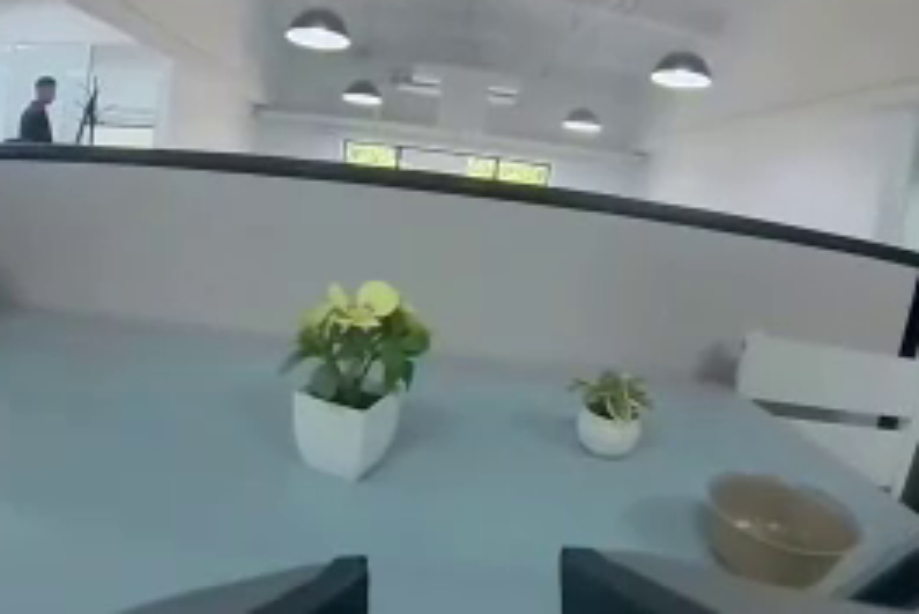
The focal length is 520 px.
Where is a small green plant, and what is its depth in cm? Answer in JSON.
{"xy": [365, 338], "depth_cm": 36.9}
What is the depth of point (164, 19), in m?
3.935
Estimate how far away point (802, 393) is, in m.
0.742
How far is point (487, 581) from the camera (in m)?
0.304
